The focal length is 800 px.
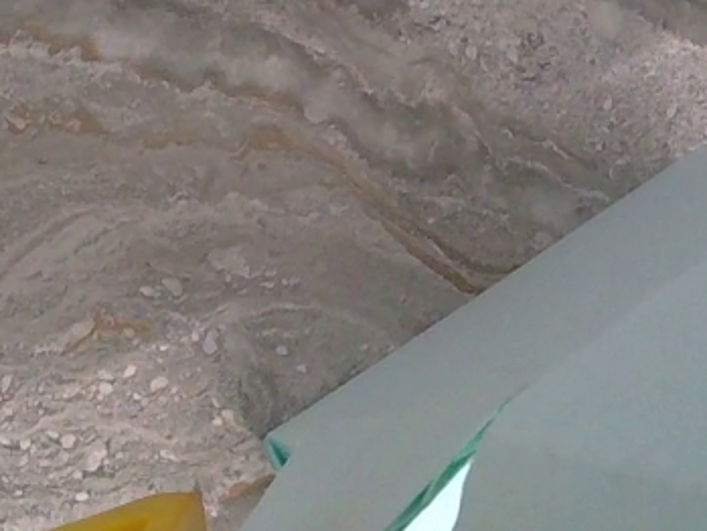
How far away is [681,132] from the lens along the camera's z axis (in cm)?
24.7

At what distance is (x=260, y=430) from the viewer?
20.0 centimetres

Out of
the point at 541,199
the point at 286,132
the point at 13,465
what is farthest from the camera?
the point at 541,199

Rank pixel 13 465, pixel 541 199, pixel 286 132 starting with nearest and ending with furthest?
pixel 13 465, pixel 286 132, pixel 541 199

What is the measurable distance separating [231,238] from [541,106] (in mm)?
100

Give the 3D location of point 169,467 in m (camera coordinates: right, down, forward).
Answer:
(-0.045, 0.049, 0.193)

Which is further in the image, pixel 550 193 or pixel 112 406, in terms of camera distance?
pixel 550 193

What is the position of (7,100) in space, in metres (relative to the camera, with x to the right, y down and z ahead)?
(-0.085, -0.040, 0.190)

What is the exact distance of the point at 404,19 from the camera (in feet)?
0.733

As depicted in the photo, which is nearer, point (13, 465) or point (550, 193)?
point (13, 465)

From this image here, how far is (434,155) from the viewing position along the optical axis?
222mm

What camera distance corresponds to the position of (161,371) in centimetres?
19.4

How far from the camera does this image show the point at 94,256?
0.192m

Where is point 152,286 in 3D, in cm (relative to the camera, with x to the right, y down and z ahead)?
(-5.0, 0.5, 19.6)

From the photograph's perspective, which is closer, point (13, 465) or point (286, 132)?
point (13, 465)

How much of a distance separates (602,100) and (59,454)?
181 mm

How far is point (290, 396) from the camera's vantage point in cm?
20.3

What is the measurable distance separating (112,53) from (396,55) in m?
0.077

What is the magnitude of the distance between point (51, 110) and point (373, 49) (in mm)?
87

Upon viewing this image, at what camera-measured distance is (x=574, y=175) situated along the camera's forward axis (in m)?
0.234

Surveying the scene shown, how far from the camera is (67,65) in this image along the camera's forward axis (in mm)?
195

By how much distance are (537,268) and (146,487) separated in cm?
10.7
